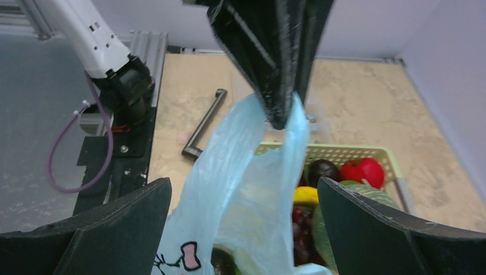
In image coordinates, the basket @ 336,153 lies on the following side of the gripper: right.
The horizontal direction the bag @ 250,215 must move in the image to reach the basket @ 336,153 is right.
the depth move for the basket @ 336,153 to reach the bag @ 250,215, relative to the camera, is closer
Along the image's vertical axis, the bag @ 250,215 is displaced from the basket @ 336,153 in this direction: down.
